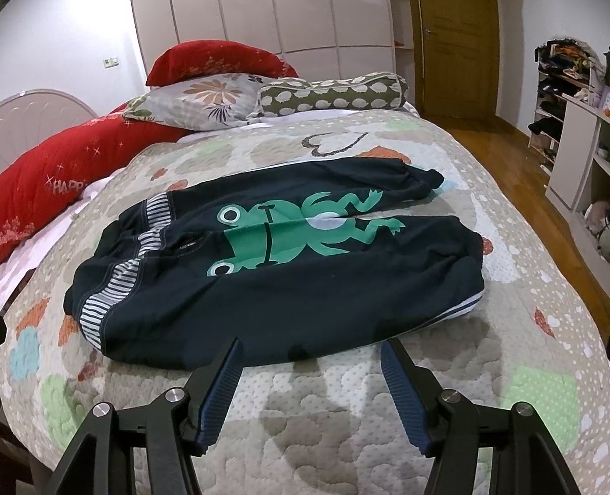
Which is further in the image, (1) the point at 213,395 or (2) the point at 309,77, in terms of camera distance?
(2) the point at 309,77

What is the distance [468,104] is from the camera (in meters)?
2.162

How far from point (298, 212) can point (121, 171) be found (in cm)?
60.1

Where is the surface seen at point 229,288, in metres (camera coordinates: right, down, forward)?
(-0.063, 0.034, 0.219)

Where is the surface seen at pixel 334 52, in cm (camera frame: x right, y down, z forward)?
(21.7, -151.9, 168.4)

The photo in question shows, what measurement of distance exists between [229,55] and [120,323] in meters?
0.926

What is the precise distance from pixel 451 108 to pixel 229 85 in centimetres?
246.6

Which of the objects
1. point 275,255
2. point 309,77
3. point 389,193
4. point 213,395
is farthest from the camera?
point 309,77

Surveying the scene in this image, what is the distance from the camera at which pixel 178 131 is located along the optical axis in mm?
733

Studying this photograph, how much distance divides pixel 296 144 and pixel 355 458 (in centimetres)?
49.0

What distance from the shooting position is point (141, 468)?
12.2 centimetres

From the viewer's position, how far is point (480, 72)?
1897 mm

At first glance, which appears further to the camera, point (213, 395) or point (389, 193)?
point (389, 193)

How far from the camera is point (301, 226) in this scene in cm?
26.2

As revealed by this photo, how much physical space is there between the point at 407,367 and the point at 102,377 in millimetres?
258

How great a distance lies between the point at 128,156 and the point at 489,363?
0.922 metres

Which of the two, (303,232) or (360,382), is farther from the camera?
(303,232)

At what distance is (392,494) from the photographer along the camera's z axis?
3.89 inches

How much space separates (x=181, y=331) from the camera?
19.6 centimetres

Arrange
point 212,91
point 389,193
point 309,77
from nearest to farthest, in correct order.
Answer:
point 389,193
point 212,91
point 309,77

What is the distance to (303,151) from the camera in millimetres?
462

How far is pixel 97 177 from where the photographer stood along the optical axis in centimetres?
62.5

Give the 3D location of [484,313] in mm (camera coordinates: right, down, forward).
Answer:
(145, 50, 178)
